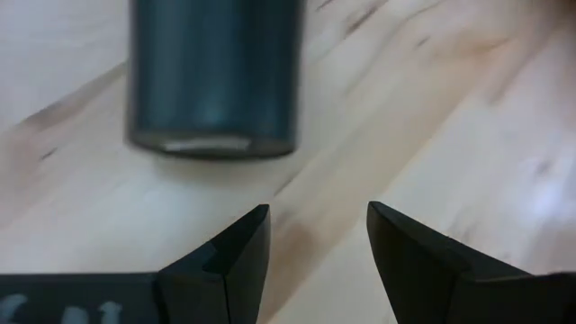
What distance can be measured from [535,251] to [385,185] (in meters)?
0.11

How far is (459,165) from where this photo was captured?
0.18 meters

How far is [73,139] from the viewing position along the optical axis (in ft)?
0.40

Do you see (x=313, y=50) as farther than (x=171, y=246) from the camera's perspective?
Yes

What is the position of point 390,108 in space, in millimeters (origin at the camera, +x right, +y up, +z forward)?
(60, 34, 175)

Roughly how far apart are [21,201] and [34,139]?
0.03 metres

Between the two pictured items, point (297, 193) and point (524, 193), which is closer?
point (297, 193)

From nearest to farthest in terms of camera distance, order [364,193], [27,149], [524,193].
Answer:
[27,149] → [364,193] → [524,193]

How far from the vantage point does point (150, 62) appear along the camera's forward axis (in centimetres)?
8.9

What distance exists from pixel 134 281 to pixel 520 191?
23.2cm

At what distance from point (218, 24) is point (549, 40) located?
0.28 meters

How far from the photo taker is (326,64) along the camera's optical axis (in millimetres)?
168

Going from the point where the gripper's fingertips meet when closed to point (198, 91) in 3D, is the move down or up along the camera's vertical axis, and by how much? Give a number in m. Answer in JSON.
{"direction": "up", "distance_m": 0.041}

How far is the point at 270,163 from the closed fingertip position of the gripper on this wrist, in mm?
46

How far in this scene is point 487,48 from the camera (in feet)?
0.69

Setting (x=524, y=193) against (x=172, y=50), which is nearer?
(x=172, y=50)

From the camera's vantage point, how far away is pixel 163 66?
0.09 m

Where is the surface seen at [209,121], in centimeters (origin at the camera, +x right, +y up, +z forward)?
(-2.4, 1.3, 8.6)

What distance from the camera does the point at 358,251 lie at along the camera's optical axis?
0.15 m

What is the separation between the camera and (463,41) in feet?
0.68

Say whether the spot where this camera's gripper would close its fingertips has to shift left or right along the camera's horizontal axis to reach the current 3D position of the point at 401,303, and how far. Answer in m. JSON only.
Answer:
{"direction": "right", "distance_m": 0.021}

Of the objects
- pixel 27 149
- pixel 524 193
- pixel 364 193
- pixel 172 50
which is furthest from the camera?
pixel 524 193

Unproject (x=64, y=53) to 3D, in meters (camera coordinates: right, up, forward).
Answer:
(-0.101, 0.050, 0.128)

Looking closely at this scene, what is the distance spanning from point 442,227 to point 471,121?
76 millimetres

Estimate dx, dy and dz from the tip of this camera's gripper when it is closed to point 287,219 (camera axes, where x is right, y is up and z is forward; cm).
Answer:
(-1.2, -0.7, 3.3)

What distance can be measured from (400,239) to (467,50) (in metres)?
0.19

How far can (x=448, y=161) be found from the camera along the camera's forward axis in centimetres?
17.9
